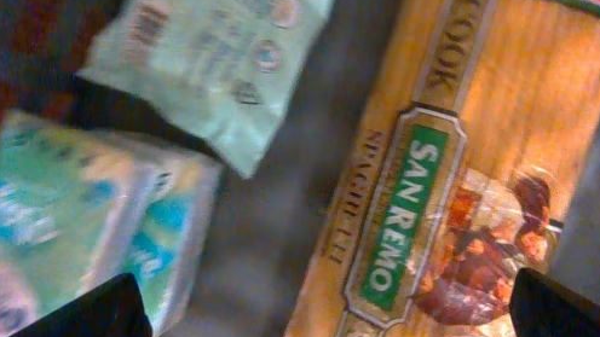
Q: Is the pale teal packet near <57, 205> less than 50 millimeters from the gripper's fingertips? (yes/no)
A: no
